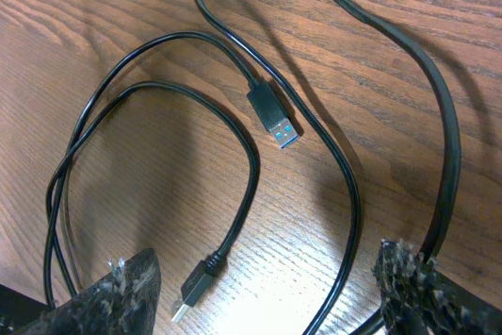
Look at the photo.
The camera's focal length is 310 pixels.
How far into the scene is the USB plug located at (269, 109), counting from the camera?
6.7 inches.
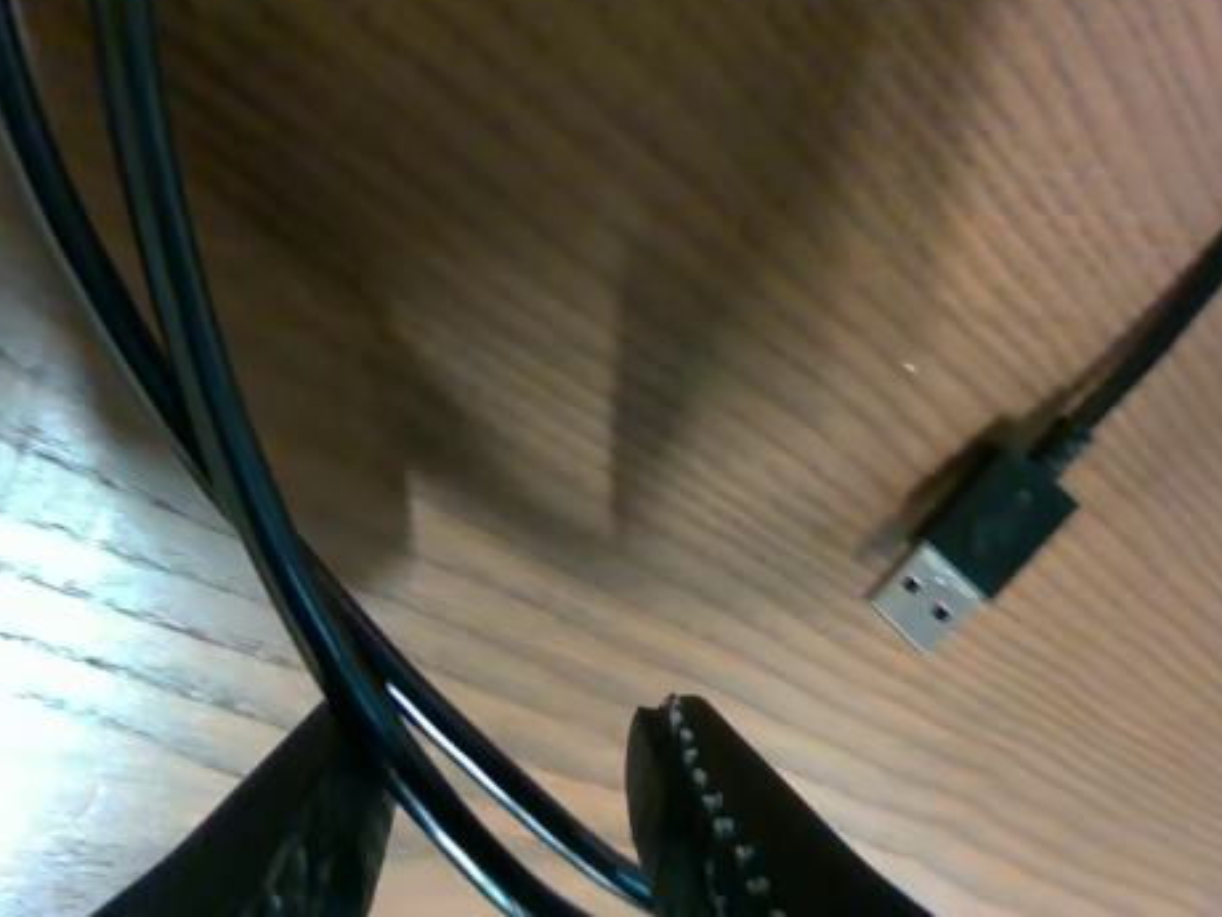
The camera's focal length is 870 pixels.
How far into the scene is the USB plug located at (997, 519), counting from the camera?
5.2 inches.
